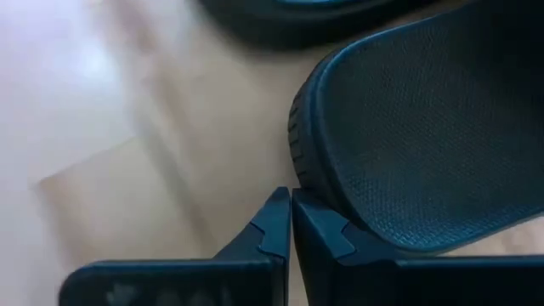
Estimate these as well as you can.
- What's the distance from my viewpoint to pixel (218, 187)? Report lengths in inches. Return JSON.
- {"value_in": 4.3}
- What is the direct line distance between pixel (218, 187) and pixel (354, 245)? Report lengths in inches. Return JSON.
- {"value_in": 2.4}
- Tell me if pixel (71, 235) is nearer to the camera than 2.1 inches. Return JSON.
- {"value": false}
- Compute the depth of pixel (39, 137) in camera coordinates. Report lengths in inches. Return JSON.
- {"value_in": 4.2}
